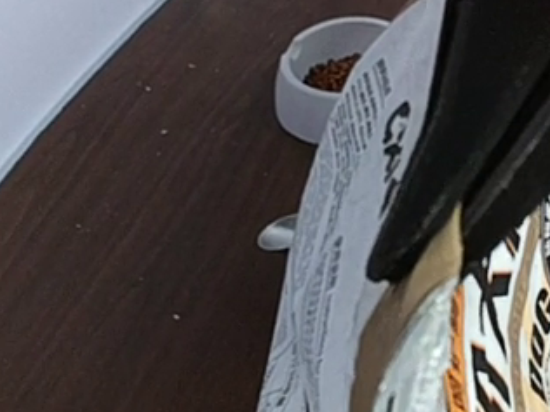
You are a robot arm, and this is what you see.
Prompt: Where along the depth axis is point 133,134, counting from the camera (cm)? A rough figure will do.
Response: 62 cm

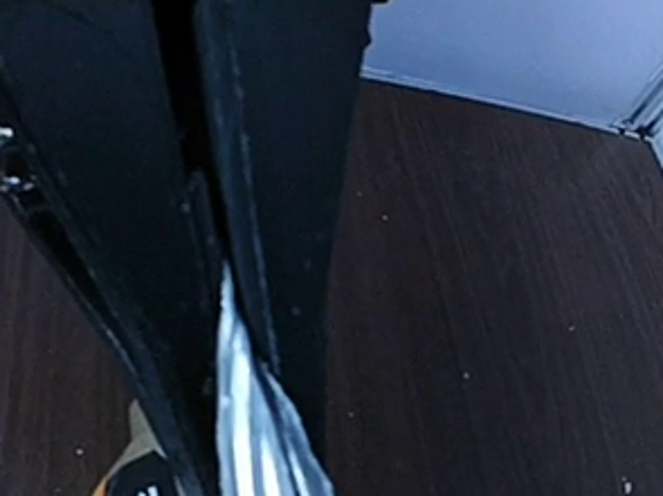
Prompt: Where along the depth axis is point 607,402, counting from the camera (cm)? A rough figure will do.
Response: 52 cm

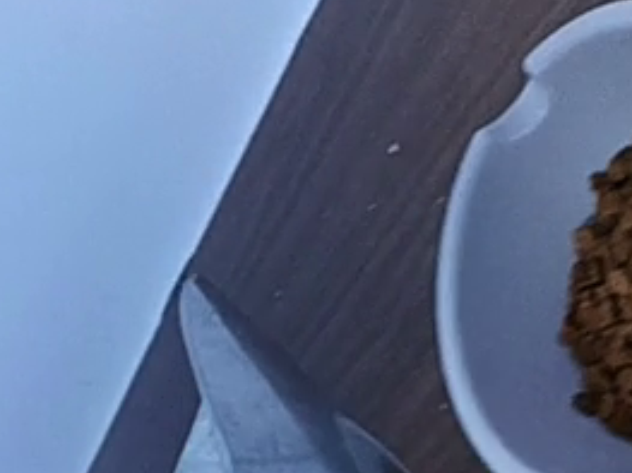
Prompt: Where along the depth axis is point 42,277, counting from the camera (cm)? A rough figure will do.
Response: 70 cm

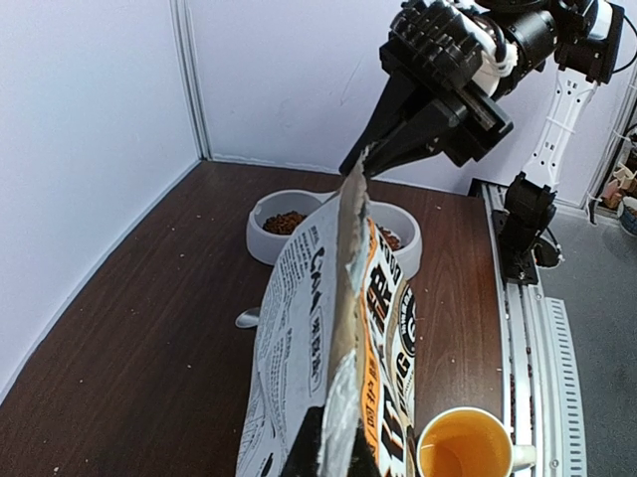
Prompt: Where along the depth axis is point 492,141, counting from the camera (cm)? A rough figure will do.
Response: 20 cm

